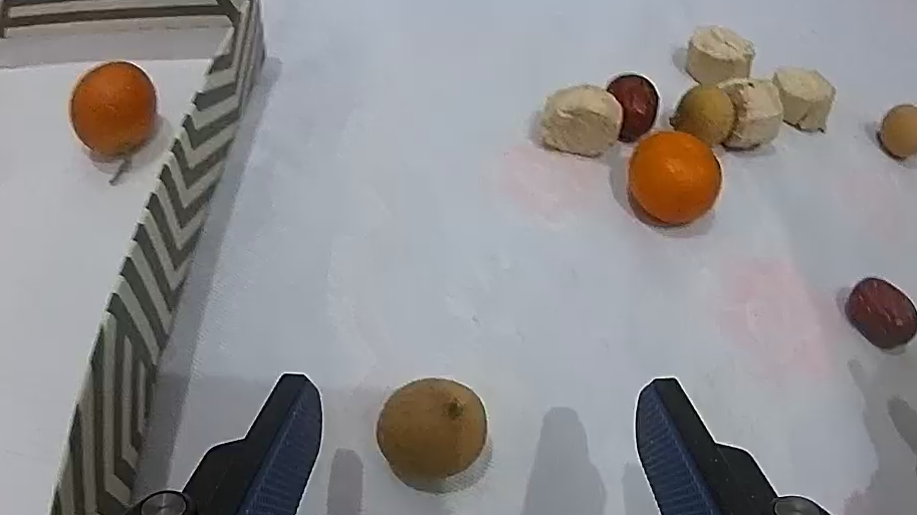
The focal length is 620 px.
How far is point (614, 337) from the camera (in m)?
0.17
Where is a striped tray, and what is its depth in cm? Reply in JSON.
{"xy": [203, 150], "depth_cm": 17.2}
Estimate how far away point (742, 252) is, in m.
0.20
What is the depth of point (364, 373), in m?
0.16
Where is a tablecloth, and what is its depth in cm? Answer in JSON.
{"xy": [444, 210], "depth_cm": 19.7}
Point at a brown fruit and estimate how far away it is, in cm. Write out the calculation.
Location: (431, 433)
Edge pixels: (377, 429), (486, 429)
Span in the image = 486 - 377 = 109 px
True span: about 2.5 cm
Depth = focal length * true span / span in the image = 620 * 2.5 / 109 = 14.2 cm
